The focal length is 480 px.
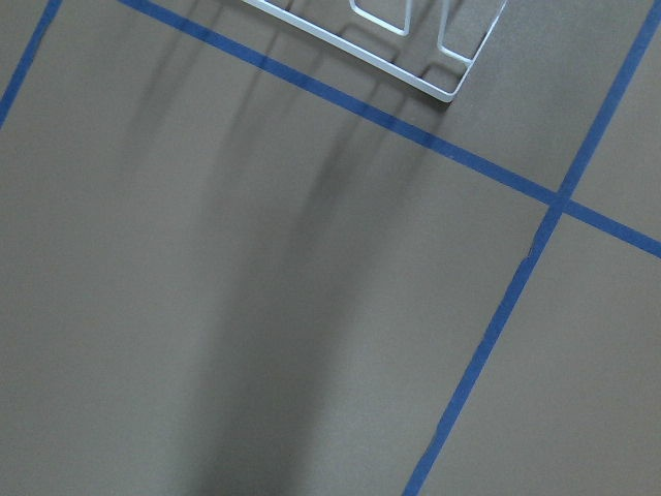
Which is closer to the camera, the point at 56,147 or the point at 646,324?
the point at 646,324

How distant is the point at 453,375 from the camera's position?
340 mm

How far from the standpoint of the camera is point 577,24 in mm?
332

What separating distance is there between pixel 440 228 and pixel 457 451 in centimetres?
15.8

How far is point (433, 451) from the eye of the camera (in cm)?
34.0

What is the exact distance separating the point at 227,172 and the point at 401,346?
0.179 metres

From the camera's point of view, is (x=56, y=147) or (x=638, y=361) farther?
(x=56, y=147)

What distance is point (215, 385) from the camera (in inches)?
13.86

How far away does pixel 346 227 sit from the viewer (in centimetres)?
34.5

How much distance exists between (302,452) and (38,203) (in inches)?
10.70

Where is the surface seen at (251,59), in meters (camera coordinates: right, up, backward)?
(-0.059, 0.137, -0.349)

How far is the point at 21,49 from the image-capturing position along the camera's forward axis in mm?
363

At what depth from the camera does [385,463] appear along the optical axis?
0.343 meters

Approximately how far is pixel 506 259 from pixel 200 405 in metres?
0.246

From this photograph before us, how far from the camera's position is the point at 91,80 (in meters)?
0.358

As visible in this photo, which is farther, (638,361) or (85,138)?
(85,138)

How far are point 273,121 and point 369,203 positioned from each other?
9.2cm

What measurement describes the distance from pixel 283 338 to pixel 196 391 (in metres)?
0.076

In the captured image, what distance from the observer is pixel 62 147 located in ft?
1.182

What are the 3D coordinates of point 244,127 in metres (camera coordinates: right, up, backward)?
(-0.064, 0.087, -0.350)

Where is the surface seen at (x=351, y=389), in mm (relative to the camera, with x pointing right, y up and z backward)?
(14, -103, -345)
